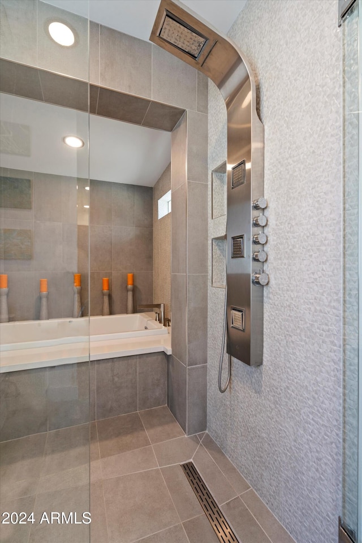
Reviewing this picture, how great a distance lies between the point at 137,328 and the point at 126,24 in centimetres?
275

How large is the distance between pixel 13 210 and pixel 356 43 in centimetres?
99

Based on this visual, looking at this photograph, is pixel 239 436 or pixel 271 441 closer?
pixel 271 441

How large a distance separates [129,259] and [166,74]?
7.31ft

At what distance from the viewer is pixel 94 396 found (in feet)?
6.07

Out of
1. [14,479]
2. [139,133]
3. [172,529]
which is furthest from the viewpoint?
[139,133]

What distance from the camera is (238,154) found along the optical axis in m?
1.26

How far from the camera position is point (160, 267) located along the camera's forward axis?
10.5 ft

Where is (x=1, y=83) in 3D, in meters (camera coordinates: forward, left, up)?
(0.63, 0.45, 0.47)

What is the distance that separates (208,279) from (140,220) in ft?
6.75

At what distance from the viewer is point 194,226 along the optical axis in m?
1.71

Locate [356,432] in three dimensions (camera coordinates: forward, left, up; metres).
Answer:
(0.68, -0.47, -0.43)

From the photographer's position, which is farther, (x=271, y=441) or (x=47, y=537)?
(x=271, y=441)

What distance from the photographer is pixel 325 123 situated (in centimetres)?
89

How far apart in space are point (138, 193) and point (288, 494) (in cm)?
335

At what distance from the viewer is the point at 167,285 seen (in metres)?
2.95

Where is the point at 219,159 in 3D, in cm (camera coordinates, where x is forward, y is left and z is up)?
(160, -24, 70)

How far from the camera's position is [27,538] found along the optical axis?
61 cm

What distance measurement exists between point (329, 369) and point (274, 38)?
4.55 ft

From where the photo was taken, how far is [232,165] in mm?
1311

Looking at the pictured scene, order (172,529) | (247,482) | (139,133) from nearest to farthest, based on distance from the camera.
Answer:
(172,529)
(247,482)
(139,133)

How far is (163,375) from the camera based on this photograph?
2045 mm

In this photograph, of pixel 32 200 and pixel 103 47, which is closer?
pixel 32 200
